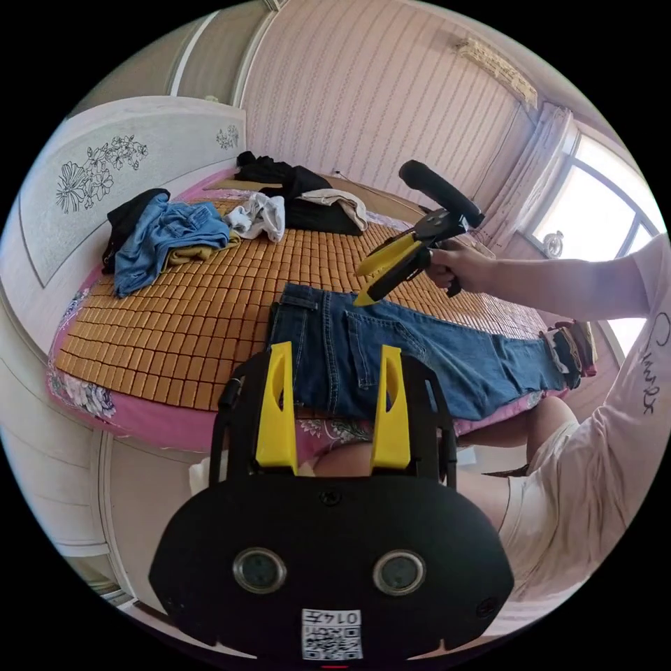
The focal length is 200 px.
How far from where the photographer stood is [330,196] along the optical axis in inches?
26.76

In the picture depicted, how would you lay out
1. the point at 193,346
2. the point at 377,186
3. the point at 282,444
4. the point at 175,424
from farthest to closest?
the point at 377,186
the point at 193,346
the point at 175,424
the point at 282,444

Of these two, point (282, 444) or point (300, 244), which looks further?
point (300, 244)

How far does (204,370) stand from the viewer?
30.2 centimetres

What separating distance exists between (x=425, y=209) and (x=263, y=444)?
2277 mm

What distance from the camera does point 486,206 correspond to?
1.593m

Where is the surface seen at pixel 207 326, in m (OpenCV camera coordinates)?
(-0.268, -0.035, 0.352)

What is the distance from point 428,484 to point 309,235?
761mm

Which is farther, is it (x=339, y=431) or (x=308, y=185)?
(x=308, y=185)

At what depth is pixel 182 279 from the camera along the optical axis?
1.300 feet

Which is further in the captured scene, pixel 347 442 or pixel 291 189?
pixel 291 189

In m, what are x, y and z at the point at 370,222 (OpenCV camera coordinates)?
(0.173, -0.643, 0.930)

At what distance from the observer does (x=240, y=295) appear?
1.371 feet

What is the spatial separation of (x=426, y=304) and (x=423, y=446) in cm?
62.2

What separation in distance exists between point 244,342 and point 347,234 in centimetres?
62.0

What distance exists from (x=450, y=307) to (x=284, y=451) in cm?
74.9

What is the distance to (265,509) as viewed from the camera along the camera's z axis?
4.1 cm

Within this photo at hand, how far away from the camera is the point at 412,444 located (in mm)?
65

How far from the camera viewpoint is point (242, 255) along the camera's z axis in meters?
0.502

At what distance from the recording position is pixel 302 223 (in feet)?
2.166

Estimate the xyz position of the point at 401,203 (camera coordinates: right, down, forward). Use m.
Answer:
(0.592, -1.312, 1.516)

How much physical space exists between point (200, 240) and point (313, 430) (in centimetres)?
52.8

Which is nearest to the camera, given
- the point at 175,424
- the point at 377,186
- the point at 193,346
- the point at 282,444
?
the point at 282,444
